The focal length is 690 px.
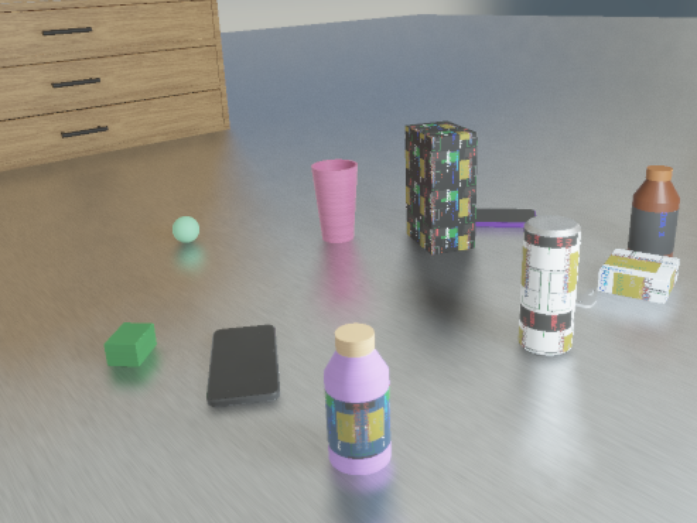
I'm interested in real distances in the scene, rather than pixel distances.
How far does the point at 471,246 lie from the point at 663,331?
0.981 feet

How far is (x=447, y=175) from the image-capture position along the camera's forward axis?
917 millimetres

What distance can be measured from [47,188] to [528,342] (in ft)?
3.410

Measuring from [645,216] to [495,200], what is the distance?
0.327m

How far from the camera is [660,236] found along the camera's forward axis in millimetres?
871

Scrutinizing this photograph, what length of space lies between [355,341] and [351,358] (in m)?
0.015

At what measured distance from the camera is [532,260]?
66.4cm

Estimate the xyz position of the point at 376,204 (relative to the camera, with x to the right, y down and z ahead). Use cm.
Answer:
(4.8, -9.8, 117.4)

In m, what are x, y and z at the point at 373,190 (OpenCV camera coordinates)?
(0.046, -0.130, 1.252)

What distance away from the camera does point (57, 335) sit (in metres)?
0.781

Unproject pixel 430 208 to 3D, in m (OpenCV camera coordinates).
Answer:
(0.111, -0.072, 0.931)

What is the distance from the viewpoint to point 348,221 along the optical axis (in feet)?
3.288

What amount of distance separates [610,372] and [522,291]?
110mm

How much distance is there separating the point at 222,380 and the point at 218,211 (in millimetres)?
558

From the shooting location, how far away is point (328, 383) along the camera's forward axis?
0.527 meters

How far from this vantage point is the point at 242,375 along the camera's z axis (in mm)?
672

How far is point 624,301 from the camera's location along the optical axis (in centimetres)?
80.0

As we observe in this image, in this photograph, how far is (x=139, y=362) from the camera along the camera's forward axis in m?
0.709
